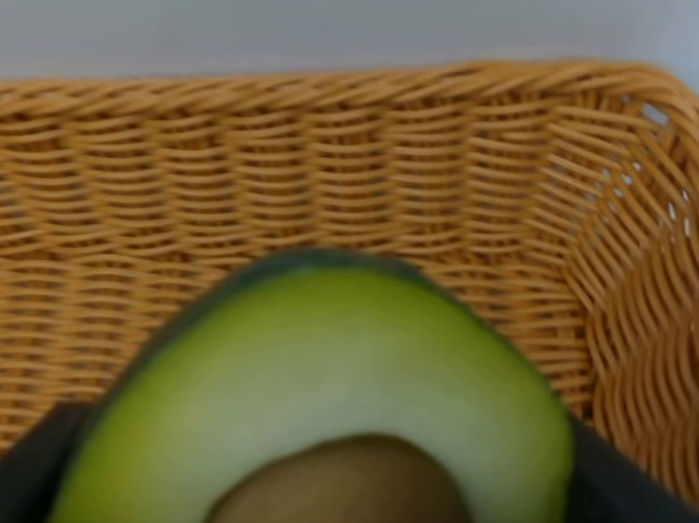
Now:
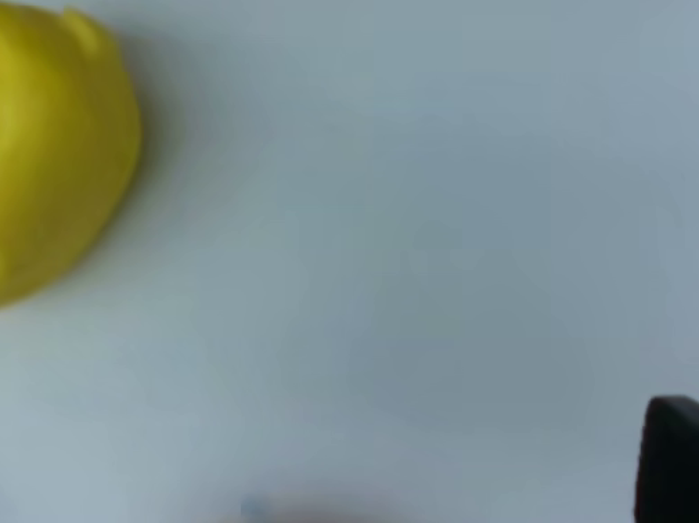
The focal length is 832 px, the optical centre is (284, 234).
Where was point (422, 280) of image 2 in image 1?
out of view
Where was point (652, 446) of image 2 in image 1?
on the gripper
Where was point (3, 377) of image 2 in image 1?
out of view
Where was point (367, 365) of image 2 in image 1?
out of view
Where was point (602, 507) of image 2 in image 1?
out of view
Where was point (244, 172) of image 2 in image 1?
out of view
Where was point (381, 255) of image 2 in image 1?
out of view
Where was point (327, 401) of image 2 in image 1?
out of view
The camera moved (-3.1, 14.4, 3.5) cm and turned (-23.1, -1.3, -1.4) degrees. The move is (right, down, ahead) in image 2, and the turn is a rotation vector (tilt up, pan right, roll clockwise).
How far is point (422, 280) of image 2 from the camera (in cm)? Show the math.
Match in image 1: out of view, so can't triangulate
Depth ≈ 21.3 cm
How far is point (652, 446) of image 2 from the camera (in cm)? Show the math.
Match in image 1: it moves with the camera, so can't triangulate
Depth ≈ 11.6 cm
